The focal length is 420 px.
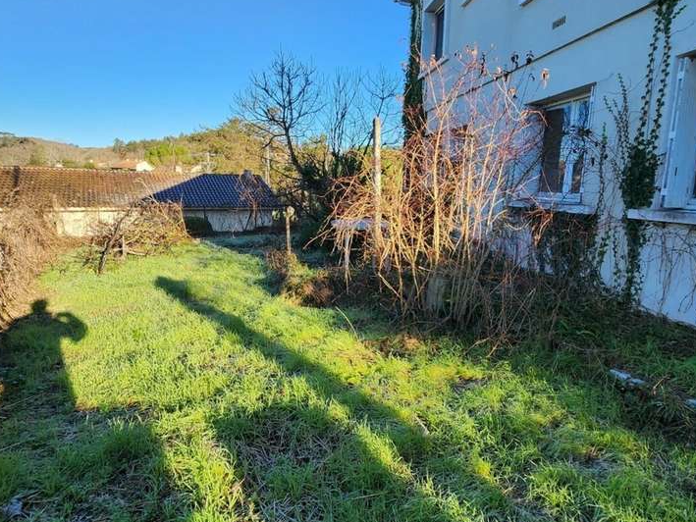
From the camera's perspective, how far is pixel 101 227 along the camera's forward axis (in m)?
11.5

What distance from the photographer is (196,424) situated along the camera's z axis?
3017mm

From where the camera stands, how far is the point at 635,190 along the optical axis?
4.36 metres

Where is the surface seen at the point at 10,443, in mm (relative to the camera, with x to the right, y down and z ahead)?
(-2293, 1235, 2915)

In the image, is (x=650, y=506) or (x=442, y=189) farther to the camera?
(x=442, y=189)

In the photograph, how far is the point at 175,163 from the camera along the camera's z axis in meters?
43.8

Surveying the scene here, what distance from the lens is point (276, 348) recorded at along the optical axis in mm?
4381

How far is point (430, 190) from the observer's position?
15.2 feet

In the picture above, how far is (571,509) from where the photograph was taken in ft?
6.93

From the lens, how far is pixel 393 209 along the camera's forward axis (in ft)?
15.4

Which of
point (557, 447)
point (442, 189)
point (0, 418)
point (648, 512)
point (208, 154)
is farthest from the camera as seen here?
point (208, 154)

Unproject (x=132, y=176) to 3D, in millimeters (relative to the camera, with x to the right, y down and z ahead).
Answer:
(-15919, -6282, 31206)

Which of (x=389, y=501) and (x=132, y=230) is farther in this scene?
(x=132, y=230)

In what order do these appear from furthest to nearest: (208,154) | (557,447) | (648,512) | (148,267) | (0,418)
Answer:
(208,154)
(148,267)
(0,418)
(557,447)
(648,512)

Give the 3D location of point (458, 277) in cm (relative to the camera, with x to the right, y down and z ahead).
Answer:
(117, 17, 441)

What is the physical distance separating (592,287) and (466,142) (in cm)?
224

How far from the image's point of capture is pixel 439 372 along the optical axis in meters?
3.73

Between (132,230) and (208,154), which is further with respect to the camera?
(208,154)

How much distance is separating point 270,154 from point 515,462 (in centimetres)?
1510

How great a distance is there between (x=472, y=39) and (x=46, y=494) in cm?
924

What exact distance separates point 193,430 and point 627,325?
4.07m

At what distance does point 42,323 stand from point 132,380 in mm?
2802

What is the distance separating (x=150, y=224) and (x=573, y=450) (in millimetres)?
11957
